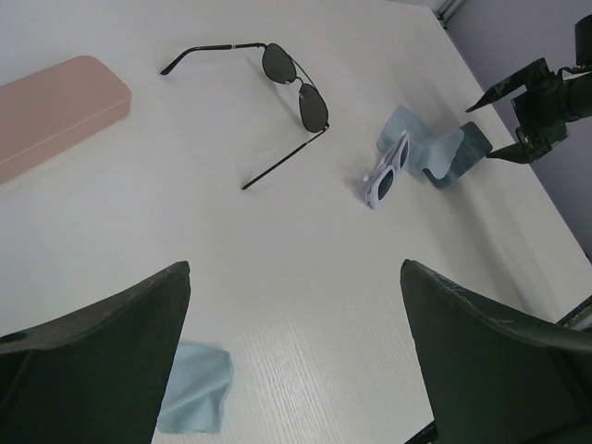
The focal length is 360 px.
Determine if the end effector, advanced 0.16m along its pointing direction, would still be short of the pink case @ (56, 106). Format: JSON
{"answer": true}

Measured only along the gripper's pointing direction, how far away from the fingertips is the light-blue cloth @ (200, 379) in m? Format: JSON
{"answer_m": 0.015}

Check: the light-blue cloth @ (200, 379) lies to the left of the end effector? Format: JSON
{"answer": true}

Is it a move to the right to line the TCP up with the pink case @ (56, 106)? Format: JSON
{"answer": false}

